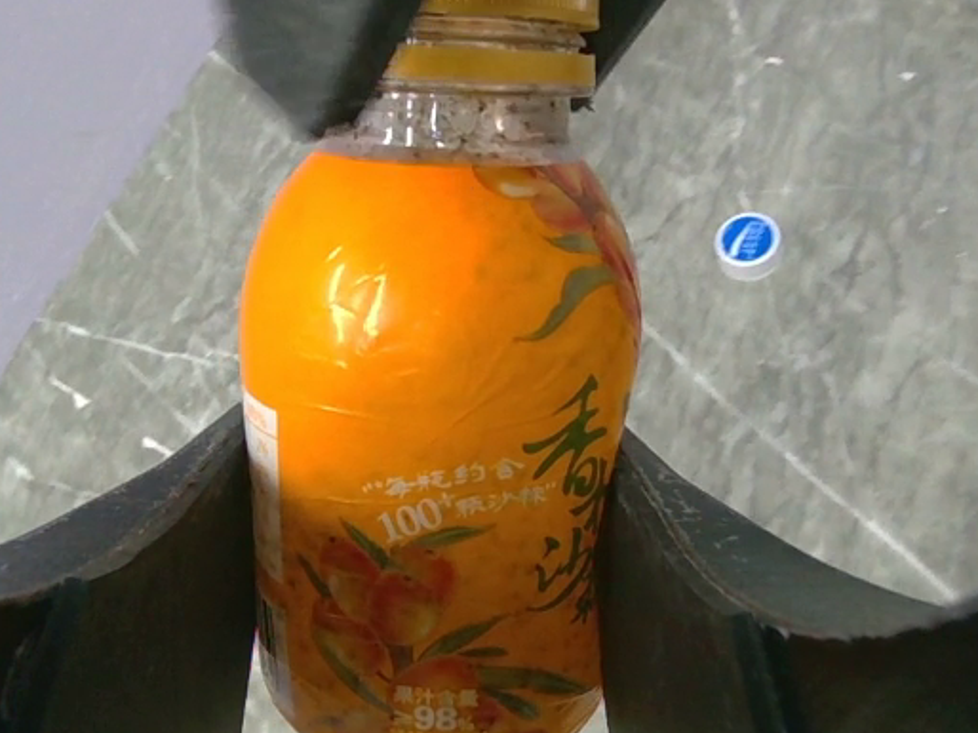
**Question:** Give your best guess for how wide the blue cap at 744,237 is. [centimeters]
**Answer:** 3.0

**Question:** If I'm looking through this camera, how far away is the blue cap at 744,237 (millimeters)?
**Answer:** 394

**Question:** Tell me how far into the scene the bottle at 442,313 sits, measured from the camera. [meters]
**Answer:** 0.098

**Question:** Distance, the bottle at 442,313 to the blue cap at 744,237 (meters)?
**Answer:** 0.327

